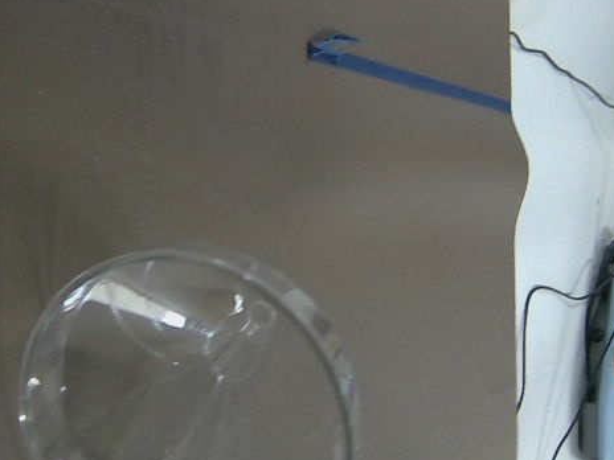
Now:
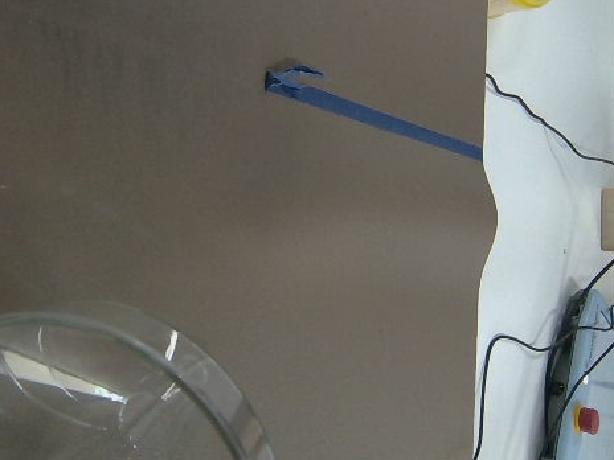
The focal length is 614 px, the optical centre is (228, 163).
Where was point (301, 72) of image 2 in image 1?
[339, 39]
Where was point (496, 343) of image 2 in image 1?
[535, 293]
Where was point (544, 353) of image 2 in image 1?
[582, 302]
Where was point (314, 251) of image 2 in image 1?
[361, 205]
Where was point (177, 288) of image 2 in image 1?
[245, 241]
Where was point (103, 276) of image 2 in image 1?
[183, 232]
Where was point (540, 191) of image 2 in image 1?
[570, 143]
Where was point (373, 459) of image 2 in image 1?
[426, 392]
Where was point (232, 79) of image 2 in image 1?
[279, 52]
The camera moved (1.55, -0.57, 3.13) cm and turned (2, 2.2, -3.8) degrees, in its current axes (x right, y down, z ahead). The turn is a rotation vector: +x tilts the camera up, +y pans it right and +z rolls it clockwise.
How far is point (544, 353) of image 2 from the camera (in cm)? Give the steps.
Match in image 1: (582, 302)
Lens distortion: small
Without the rotation = (582, 302) rotated by (-2, -2.2, 3.8) degrees = (544, 344)
Parallax in y = 344 - 353 = -9 px, too small to triangulate
Estimated depth: about 75.4 cm
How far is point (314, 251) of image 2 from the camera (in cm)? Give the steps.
Match in image 1: (361, 205)
Lens distortion: small
Without the rotation = (361, 205) rotated by (-2, -2.2, 3.8) degrees = (333, 234)
Parallax in x = 333 - 314 = 19 px
Pixels from centre = 333 - 228 = 105 px
Depth = (focal length * move right - pixels from centre * move ahead) / parallax = (614 * 1.55 - 105 * 3.13) / 19 = (951.7 - 328.65) / 19 = 623.05 / 19 = 32.8 cm
